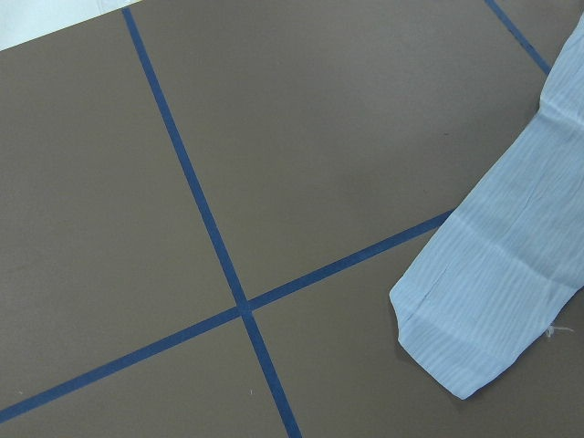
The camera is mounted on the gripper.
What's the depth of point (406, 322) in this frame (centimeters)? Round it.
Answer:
about 37 cm
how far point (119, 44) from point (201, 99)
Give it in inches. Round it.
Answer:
about 5 in
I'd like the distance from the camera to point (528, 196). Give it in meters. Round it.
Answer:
about 0.41 m
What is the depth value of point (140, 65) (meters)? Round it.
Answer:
about 0.48 m
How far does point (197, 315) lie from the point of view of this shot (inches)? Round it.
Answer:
about 15 in
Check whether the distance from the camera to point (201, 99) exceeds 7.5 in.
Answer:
yes
